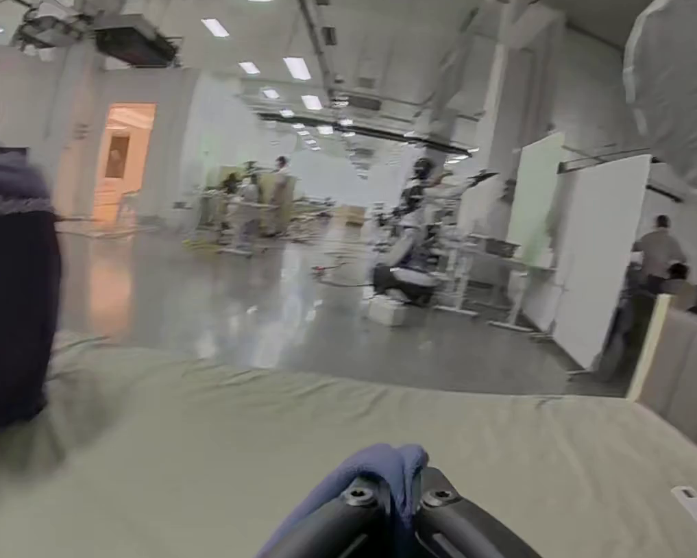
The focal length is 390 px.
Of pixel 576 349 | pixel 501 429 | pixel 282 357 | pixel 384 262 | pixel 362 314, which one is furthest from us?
pixel 384 262

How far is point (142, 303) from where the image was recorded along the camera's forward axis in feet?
9.749

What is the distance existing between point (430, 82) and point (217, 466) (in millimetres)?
7840

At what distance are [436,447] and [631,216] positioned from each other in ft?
8.556

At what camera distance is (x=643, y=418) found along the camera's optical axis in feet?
3.001

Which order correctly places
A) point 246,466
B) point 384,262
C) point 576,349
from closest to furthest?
point 246,466
point 576,349
point 384,262

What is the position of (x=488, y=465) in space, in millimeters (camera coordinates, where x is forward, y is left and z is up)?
(687, -275, -376)

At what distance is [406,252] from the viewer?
164.64 inches

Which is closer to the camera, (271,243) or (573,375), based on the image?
(573,375)

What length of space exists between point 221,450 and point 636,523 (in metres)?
0.784

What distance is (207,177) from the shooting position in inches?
271.52

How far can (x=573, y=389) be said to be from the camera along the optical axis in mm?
2376

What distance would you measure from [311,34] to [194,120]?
2.497 m

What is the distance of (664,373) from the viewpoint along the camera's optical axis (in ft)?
3.059

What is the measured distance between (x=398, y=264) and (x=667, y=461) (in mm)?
3636

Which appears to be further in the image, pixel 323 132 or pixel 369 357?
pixel 323 132

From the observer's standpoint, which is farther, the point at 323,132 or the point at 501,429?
the point at 323,132

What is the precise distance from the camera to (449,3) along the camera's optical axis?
5342mm

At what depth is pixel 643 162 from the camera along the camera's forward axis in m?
2.220

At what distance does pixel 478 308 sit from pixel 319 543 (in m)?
4.787

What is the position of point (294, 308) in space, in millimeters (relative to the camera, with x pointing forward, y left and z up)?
(3470, 487, -256)

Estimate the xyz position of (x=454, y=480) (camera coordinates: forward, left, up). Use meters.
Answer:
(0.638, -0.187, -0.372)

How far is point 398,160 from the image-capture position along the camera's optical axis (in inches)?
280.40
